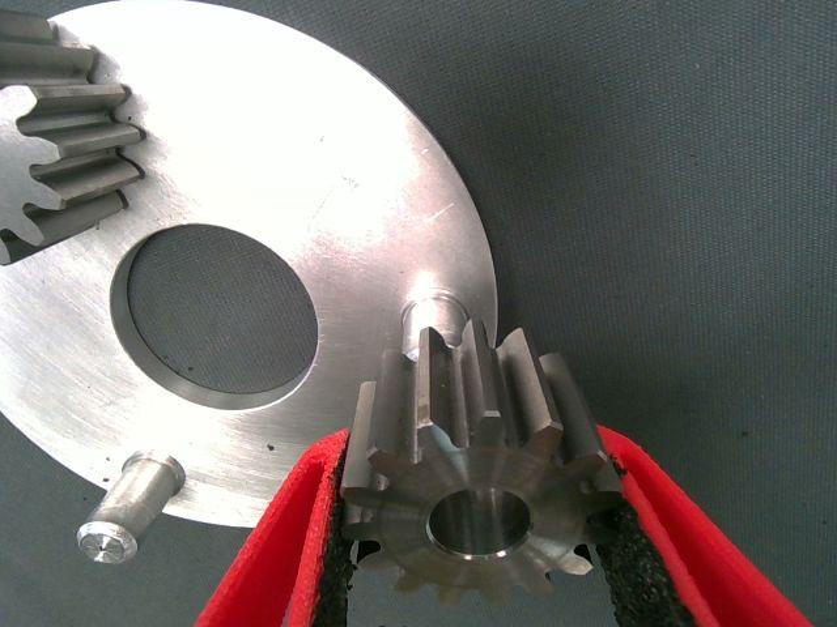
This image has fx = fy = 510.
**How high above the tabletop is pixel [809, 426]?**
roughly 0.000 meters

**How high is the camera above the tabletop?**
roughly 0.118 meters

